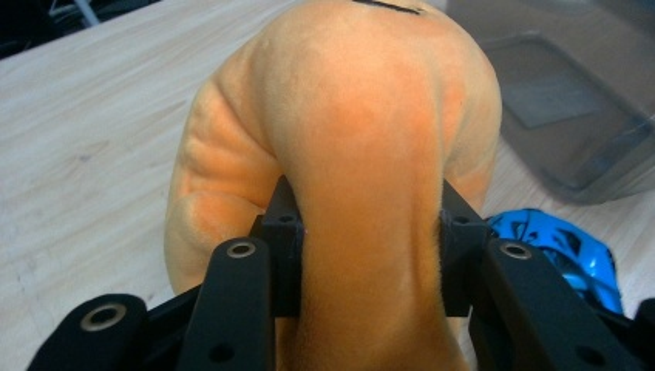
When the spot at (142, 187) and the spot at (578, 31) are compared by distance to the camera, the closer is the spot at (142, 187).
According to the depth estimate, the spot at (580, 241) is 0.19 m from the camera.
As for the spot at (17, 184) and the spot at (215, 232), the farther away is the spot at (17, 184).
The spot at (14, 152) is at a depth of 0.28 m.
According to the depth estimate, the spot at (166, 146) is 0.27 m from the camera.
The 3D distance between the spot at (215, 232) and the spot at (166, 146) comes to 0.20 m.
